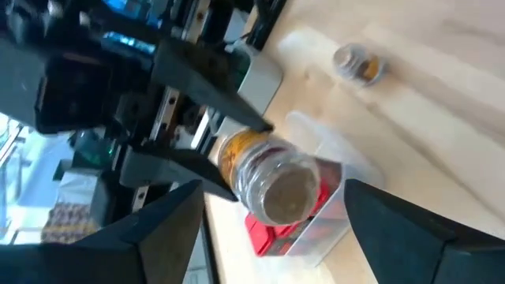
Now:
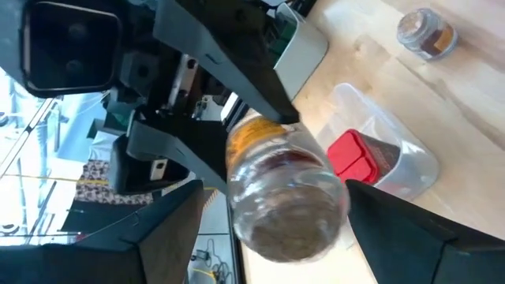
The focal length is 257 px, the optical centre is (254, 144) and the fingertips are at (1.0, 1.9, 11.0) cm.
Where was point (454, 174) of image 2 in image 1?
[395, 185]
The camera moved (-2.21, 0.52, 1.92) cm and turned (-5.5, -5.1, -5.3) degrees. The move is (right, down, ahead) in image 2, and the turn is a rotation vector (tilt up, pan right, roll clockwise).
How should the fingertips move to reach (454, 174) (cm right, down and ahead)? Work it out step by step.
Match in image 1: (395, 185)
Lens distortion: small, but there's too little parallax to triangulate reliably
Depth ≈ 25.6 cm
Right of the camera ≈ 20.3 cm
Down from the camera ≈ 3.1 cm
Offset = (right, down, depth) − fingertips = (20.3, 3.1, 25.6) − (1.0, 1.9, 11.0) = (19.3, 1.2, 14.6) cm
Between the fingers? no
